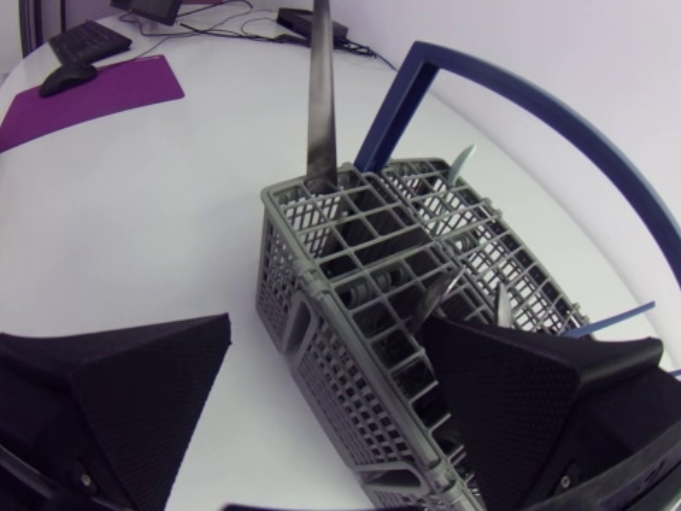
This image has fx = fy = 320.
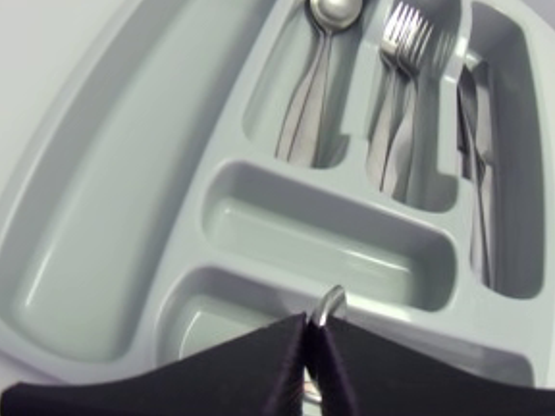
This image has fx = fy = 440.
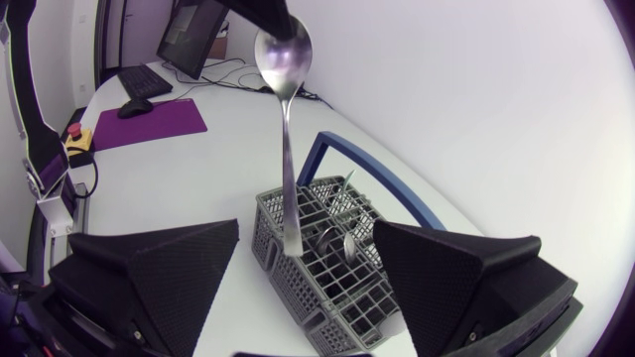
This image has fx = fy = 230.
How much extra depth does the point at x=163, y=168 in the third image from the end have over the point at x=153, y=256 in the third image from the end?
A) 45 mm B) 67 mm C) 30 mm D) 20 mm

B) 67 mm

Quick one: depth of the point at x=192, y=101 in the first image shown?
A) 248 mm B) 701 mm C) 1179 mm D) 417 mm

D) 417 mm

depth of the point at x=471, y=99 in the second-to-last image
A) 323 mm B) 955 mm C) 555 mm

A) 323 mm

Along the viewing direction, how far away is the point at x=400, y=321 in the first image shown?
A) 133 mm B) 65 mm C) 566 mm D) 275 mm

A) 133 mm

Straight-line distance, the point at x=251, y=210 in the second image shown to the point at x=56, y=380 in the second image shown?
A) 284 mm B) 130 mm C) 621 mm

B) 130 mm

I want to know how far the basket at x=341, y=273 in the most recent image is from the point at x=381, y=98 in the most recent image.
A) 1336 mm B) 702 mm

B) 702 mm

